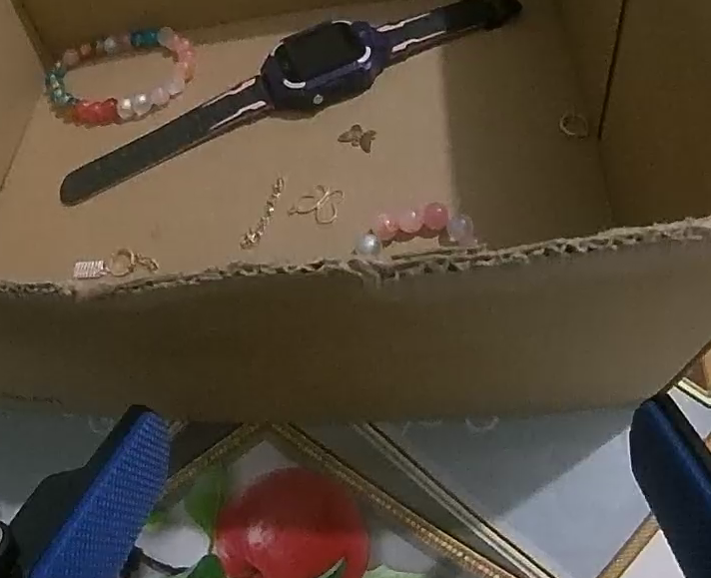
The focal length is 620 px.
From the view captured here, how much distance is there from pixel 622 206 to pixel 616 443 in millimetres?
84

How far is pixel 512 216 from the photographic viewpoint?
0.732ft

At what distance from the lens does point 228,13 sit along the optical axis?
11.73 inches

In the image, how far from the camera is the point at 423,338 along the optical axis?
0.13 meters

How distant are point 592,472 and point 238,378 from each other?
11.2 centimetres

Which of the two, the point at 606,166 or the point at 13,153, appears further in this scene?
the point at 13,153

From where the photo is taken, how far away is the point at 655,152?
16.3cm

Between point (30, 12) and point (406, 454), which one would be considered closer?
point (406, 454)

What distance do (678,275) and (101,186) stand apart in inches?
9.59

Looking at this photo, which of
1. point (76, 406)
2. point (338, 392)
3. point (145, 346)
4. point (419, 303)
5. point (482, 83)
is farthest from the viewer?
point (482, 83)

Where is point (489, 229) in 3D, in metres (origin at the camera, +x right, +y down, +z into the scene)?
(0.050, -0.022, 0.223)

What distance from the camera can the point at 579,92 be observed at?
0.24m

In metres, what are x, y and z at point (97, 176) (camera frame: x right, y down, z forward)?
(-0.121, -0.051, 0.266)

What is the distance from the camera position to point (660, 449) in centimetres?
9.4

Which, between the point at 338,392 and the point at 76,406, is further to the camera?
the point at 76,406

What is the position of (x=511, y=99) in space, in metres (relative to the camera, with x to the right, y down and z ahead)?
(0.066, -0.081, 0.247)

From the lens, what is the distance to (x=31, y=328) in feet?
0.42

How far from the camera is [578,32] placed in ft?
0.77

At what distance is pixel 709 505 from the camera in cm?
7.6

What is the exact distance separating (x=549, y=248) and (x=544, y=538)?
0.12 metres

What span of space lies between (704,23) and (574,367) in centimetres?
9.0

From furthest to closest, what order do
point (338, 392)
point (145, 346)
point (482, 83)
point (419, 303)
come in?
point (482, 83) > point (338, 392) > point (145, 346) > point (419, 303)

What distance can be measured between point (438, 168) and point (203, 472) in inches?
5.70
